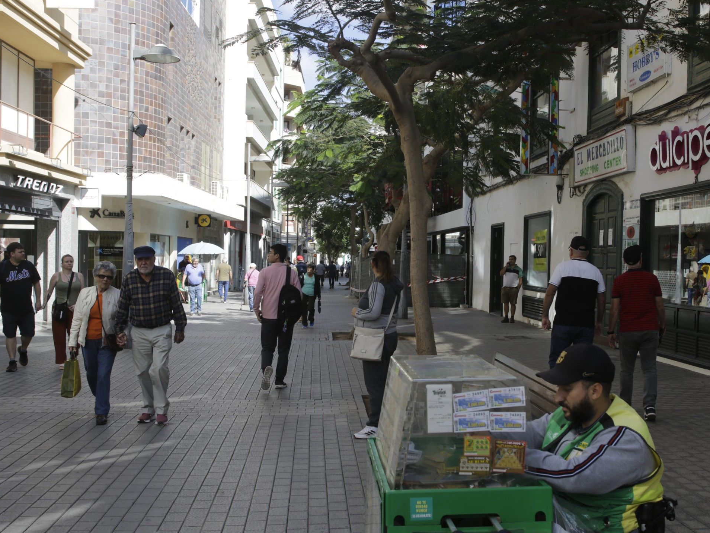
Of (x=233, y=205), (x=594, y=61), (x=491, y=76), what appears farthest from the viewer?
(x=233, y=205)

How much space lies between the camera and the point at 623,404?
2945 millimetres

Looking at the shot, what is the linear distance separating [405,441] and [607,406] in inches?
33.4

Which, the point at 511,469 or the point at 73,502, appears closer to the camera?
the point at 511,469

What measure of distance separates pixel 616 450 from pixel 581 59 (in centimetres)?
1450

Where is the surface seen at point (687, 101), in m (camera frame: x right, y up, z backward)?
(4.93, 2.44, -10.92)

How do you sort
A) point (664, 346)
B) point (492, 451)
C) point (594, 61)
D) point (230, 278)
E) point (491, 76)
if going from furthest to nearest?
point (230, 278) → point (594, 61) → point (664, 346) → point (491, 76) → point (492, 451)

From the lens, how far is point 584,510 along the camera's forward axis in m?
2.87

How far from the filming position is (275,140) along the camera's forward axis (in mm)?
23577

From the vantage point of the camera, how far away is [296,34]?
844 centimetres

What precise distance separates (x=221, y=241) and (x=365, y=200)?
19646 mm

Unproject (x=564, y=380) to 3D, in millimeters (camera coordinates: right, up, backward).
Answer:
(823, -446, -2897)

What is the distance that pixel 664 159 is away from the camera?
11.7m

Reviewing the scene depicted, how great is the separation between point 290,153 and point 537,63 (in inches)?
575

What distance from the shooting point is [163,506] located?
16.6 ft

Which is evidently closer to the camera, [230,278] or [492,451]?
[492,451]

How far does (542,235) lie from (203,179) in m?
19.4

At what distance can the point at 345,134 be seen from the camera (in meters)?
20.3

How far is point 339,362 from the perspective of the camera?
12.1 meters

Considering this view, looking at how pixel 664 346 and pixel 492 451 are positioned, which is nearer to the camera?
pixel 492 451

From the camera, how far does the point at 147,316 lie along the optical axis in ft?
24.1

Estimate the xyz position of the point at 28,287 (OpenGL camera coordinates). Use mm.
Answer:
(-4559, -301, -10750)

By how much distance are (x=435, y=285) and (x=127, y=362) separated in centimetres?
1611
